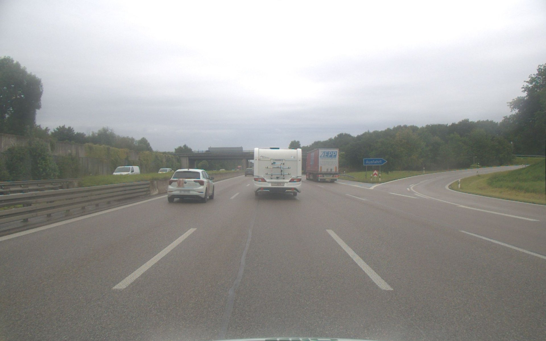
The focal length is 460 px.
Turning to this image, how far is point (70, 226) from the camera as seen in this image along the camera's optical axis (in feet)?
38.9

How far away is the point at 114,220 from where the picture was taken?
1340 cm

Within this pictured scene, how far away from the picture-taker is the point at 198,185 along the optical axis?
61.5 feet

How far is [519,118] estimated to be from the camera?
6503cm

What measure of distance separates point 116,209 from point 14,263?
9594 mm

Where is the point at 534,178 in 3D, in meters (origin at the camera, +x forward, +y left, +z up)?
(41.32, -23.12, -0.96)

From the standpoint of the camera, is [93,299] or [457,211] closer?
[93,299]

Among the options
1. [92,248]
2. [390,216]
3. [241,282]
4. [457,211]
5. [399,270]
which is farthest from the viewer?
[457,211]

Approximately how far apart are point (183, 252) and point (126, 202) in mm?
12930

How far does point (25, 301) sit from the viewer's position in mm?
5138

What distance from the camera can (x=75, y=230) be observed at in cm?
1121

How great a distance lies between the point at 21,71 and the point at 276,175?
5815 centimetres

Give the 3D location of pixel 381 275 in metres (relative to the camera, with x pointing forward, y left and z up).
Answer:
(6.75, -1.53, -1.51)

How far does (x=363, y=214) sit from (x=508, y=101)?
60.6 meters

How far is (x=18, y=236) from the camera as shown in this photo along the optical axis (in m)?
10.1

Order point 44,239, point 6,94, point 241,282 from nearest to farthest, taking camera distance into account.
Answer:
point 241,282
point 44,239
point 6,94

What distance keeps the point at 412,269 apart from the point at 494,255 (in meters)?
2.44

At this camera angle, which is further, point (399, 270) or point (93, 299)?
point (399, 270)

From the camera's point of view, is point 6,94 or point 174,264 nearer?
point 174,264

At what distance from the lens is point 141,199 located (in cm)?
2268

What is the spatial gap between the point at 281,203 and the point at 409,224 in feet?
27.2

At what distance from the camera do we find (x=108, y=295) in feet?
18.1

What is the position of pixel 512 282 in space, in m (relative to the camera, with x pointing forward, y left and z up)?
(6.34, -3.25, -1.52)
